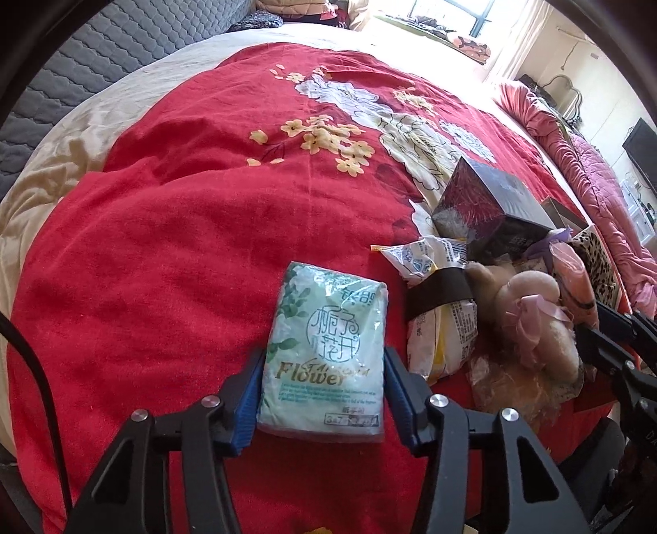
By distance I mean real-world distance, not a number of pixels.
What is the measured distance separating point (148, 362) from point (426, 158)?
0.30 m

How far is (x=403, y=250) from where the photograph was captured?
0.483 ft

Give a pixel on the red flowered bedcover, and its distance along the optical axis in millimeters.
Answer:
[184,229], 126 millimeters

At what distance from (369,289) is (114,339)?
13.1 cm

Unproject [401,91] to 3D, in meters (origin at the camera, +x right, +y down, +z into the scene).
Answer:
(0.138, -0.361, 0.345)

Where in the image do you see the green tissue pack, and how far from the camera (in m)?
(325, 362), 0.093 m

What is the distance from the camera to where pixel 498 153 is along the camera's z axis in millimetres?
334

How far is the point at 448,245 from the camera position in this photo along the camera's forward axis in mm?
145

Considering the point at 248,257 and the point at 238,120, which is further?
the point at 238,120

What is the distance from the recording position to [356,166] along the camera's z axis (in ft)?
0.65

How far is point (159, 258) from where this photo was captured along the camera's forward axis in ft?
0.38

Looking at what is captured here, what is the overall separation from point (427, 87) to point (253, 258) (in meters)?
0.55

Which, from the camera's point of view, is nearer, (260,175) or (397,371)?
(397,371)

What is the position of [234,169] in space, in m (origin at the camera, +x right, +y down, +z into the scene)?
(-0.069, -0.089, 0.167)

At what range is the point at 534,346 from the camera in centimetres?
8.9

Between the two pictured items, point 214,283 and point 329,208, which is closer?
point 214,283

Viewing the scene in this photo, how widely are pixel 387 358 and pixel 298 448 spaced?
57mm

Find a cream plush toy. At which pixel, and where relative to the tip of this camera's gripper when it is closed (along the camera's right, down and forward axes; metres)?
(534,311), offset (0.102, -0.023, -0.038)

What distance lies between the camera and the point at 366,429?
0.09m

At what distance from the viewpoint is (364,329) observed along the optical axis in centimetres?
10.7
